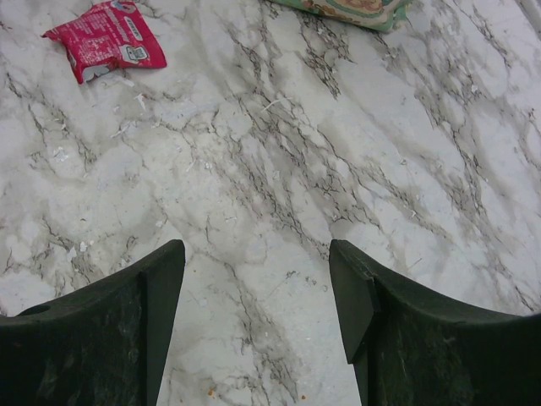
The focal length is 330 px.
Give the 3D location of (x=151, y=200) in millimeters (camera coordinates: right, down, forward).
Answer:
(-113, -4, 313)

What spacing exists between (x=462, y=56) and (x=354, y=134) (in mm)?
200

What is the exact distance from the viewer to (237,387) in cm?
28.5

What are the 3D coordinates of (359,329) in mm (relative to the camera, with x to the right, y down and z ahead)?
(27, 39, 102)

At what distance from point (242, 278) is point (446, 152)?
272 millimetres

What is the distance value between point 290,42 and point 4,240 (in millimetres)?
348

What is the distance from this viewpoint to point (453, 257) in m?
0.349

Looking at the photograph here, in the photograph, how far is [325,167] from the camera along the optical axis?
0.351 meters

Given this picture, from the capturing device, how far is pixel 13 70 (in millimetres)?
323

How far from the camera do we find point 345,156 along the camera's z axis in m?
0.358

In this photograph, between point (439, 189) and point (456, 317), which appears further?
point (439, 189)

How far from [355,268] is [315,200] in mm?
236

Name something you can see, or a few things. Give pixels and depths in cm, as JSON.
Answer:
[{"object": "red packet", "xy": [106, 38], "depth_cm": 32.6}]

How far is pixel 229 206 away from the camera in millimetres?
324

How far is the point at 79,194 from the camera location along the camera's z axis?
304mm

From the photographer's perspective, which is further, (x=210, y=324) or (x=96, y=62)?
(x=96, y=62)

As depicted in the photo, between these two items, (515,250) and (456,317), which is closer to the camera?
(456,317)

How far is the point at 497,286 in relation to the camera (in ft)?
1.144
